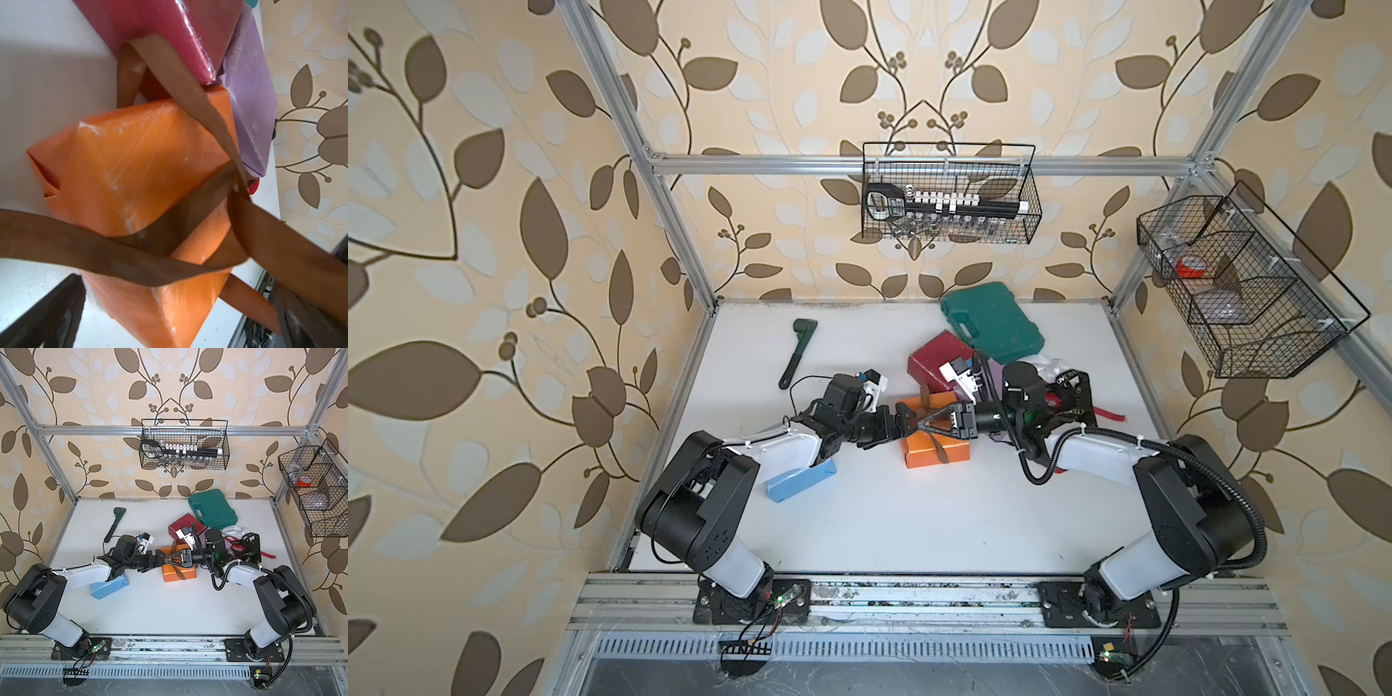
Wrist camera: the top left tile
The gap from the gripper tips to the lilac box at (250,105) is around 7.0 inches.
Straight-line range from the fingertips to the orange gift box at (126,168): 2.3 inches.
